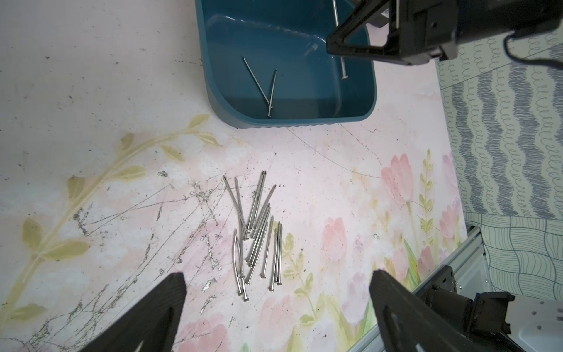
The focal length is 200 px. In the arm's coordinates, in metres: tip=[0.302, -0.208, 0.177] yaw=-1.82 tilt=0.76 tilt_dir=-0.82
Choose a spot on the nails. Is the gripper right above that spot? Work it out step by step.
Nails: pixel (255, 231)
Going straight down, the gripper lands at: (216, 235)
Error right in the image ~ 0.049 m
Error up in the image ~ 0.002 m
Image right, in the arm's axes = (cos(yaw), sin(yaw)) = (cos(-1.82), sin(-1.82)) = (-0.247, -0.969)
Image up, in the arm's axes = (-sin(yaw), cos(yaw)) = (0.969, -0.247)
Move = error right * image right + error up * image up = 0.049 * (-0.247, -0.969) + 0.002 * (0.969, -0.247) = (-0.010, -0.048) m
Target = tip + move = (0.302, -0.208) + (-0.010, -0.048) = (0.292, -0.256) m
Length of the move = sqrt((-0.010)**2 + (-0.048)**2) = 0.049 m
Lined up (within 0.02 m)? 0.049 >= 0.02, so no
